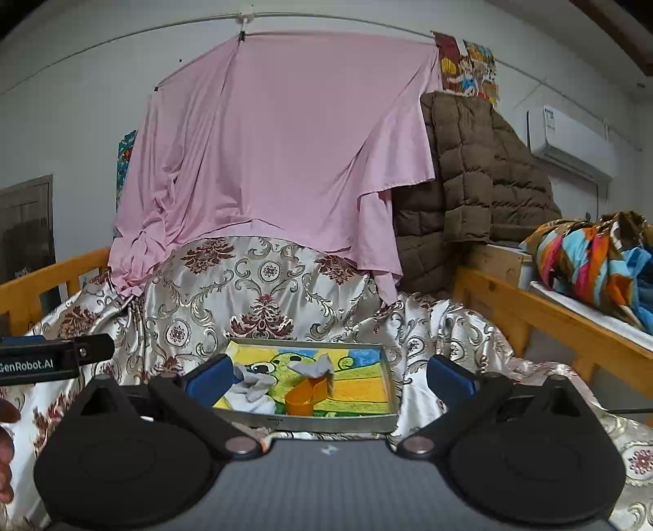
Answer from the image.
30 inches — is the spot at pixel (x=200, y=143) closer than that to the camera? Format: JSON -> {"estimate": false}
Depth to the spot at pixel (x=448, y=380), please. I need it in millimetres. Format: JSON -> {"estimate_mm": 107}
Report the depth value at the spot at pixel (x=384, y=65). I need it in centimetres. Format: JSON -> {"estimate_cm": 104.7}
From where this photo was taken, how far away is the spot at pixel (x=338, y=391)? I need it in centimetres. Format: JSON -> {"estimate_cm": 52.5}
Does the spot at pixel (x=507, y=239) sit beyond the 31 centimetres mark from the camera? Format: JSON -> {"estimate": true}
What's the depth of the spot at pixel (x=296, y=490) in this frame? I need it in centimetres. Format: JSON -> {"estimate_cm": 4.3}
